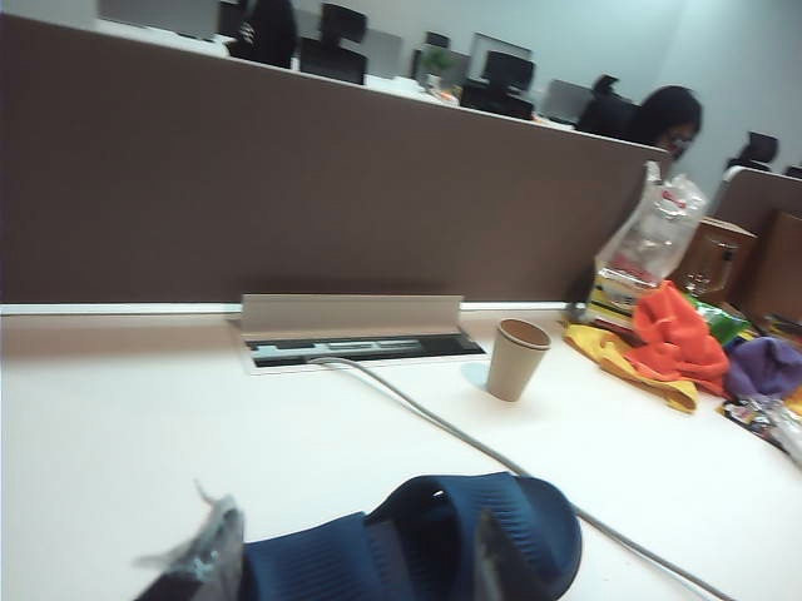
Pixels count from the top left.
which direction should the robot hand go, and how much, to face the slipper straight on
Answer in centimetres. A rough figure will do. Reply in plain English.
Move 1 centimeter right and 32 centimeters down to align with the slipper.

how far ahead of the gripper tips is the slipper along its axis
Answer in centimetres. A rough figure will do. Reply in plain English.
Approx. 25 centimeters.

